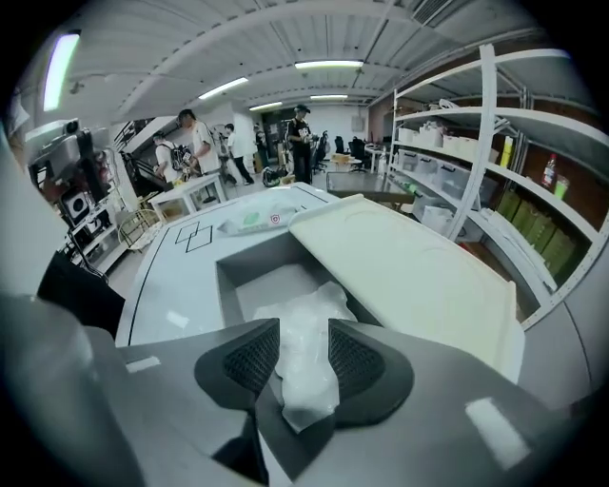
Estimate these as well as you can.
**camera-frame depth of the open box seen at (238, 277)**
About 18.7 cm.

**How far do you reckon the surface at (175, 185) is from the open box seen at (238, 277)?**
About 228.4 cm.

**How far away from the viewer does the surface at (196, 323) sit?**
About 15.5 cm.

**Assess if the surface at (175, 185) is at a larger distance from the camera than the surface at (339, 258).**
Yes.

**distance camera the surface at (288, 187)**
About 55.7 cm.

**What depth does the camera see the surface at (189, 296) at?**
About 19.0 cm.

